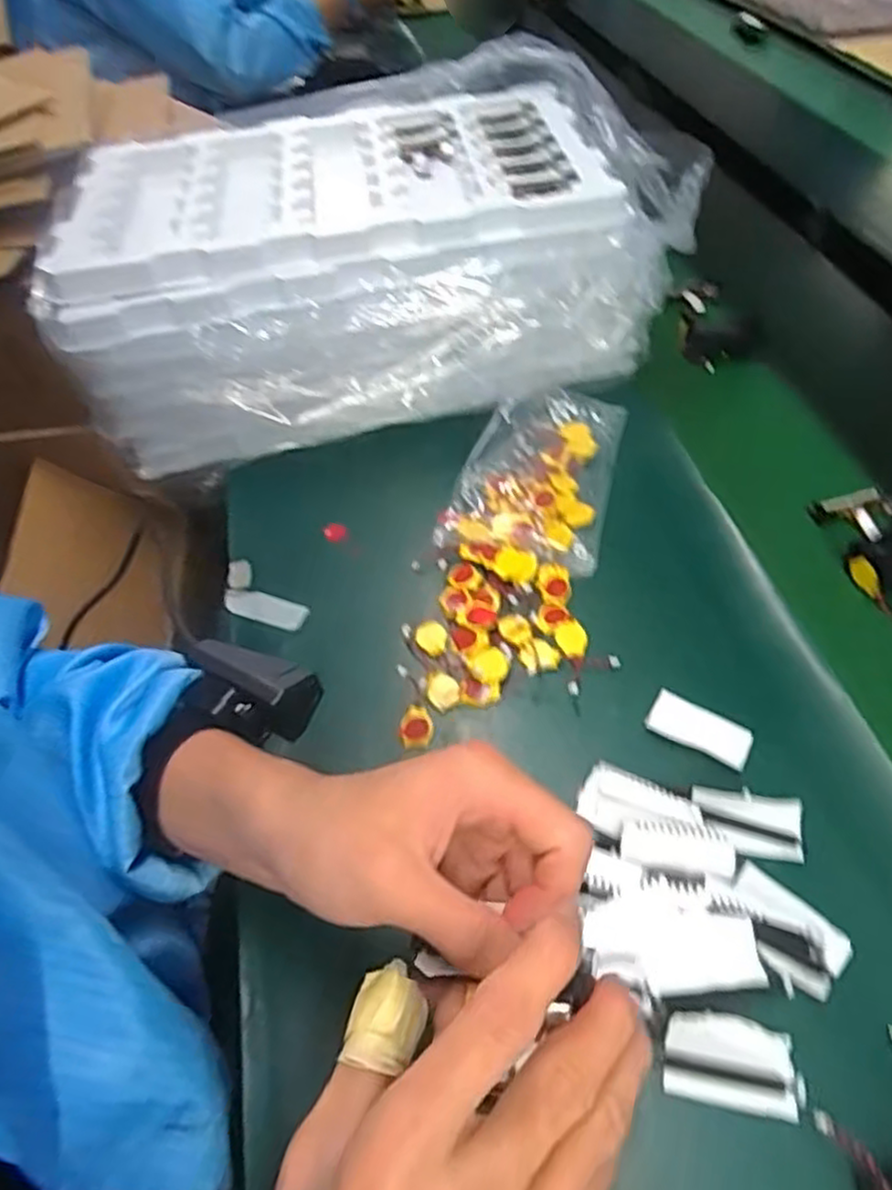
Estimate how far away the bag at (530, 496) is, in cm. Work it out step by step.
Edge pixels: (577, 393), (543, 559)
True size ≈ 13.1 cm
Size in pixels = √((577 − 543)² + (559 − 393)²) = 169 px
Focal length ≈ 730 px
Distance from the camera = focal length × true size / size in pixels = 730 × 13.1 / 169 = 56.6 cm
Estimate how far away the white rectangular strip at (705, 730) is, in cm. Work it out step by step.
Edge pixels: (651, 707), (749, 754)
True size ≈ 6.5 cm
Size in pixels = √((749 − 651)² + (754 − 707)²) = 109 px
Distance from the camera = focal length × true size / size in pixels = 730 × 6.5 / 109 = 43.5 cm
